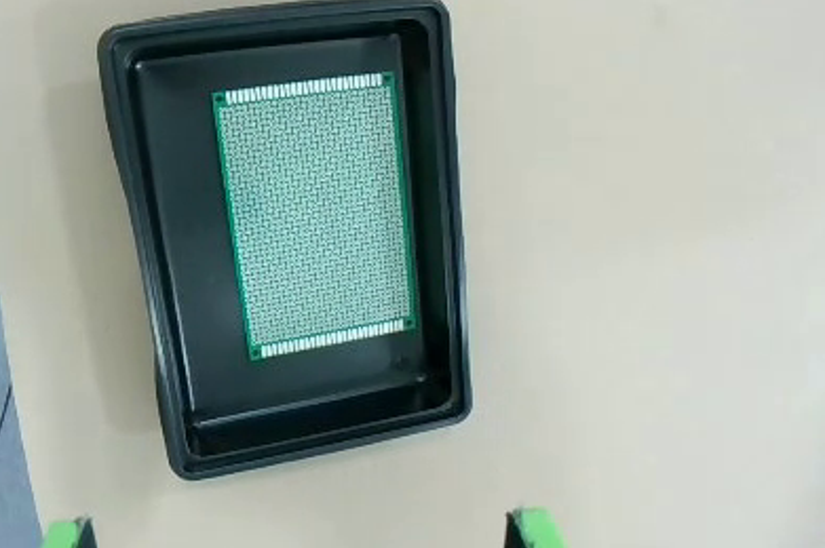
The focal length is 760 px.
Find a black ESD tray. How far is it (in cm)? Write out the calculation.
Position in the image: (239, 412)
Edges: (140, 254), (457, 210)
Span in the image = sqrt((457 - 140)^2 + (254 - 210)^2) = 320 px
True span: about 13.1 cm
Distance = focal length * true span / span in the image = 760 * 13.1 / 320 = 31.1 cm
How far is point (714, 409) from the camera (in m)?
0.427
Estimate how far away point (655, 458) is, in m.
0.423
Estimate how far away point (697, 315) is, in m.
0.403
